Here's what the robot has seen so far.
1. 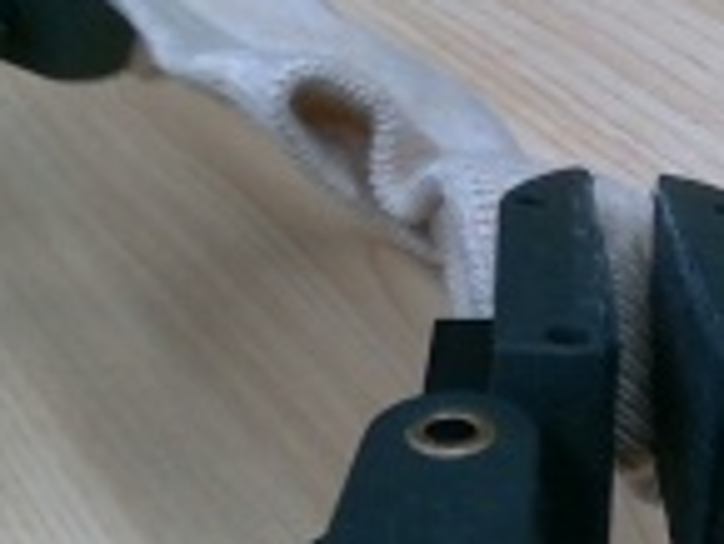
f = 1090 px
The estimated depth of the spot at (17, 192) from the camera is 0.288 m.
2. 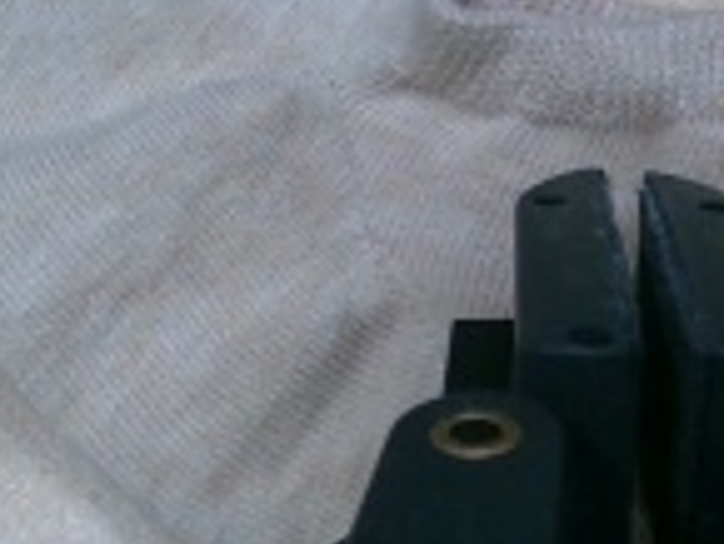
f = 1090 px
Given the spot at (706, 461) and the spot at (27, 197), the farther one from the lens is the spot at (27, 197).
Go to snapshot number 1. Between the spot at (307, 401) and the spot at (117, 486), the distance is 0.039 m.
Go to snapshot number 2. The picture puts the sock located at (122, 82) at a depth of 0.114 m.
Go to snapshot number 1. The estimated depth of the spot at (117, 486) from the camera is 0.217 m.
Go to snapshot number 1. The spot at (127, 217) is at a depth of 0.269 m.
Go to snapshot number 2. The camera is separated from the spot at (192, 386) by 0.095 m.
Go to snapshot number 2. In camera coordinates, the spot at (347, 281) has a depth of 0.097 m.
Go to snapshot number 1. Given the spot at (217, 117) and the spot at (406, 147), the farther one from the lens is the spot at (217, 117).
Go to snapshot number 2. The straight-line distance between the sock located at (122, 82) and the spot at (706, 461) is 0.070 m.
